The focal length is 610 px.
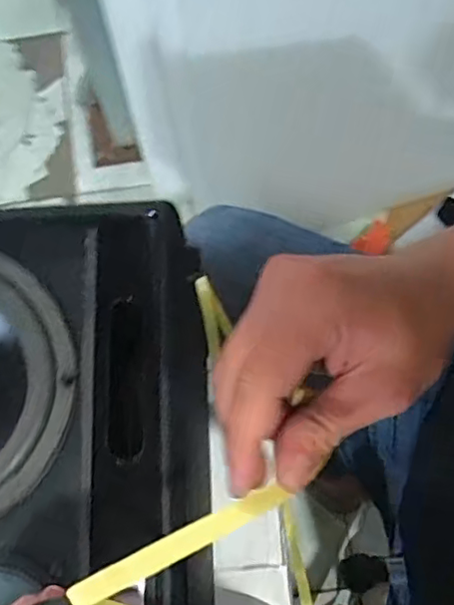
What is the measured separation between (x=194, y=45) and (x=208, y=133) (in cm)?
19.1

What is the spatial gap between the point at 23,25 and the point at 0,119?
0.234m

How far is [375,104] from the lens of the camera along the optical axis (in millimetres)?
1003

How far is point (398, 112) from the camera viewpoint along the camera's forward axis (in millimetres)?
1023

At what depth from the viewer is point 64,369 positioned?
0.400m

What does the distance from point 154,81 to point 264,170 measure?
267mm

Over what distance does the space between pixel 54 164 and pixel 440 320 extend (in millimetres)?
1172

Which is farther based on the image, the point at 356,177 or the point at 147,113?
the point at 356,177

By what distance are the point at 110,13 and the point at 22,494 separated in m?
0.725

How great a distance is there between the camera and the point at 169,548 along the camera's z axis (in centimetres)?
21.0

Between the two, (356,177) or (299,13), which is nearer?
(299,13)

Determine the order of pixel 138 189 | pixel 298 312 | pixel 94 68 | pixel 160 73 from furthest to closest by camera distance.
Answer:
pixel 138 189
pixel 94 68
pixel 160 73
pixel 298 312

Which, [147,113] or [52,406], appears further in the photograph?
[147,113]

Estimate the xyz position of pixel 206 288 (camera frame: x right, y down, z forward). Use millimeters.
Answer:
(-19, -10, 595)

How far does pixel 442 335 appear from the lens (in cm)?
25.8

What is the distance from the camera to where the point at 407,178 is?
1.191 metres

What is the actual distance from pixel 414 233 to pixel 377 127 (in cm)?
19.8

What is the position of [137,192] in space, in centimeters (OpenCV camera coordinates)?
(-17.5, -20.5, 124.9)

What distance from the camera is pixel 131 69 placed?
3.209 ft

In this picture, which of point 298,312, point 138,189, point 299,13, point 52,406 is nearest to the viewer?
point 298,312

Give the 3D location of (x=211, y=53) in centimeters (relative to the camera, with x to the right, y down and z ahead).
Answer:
(-2.1, -34.3, 92.9)

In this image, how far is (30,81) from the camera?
4.498 ft

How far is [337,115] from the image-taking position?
1.030 meters
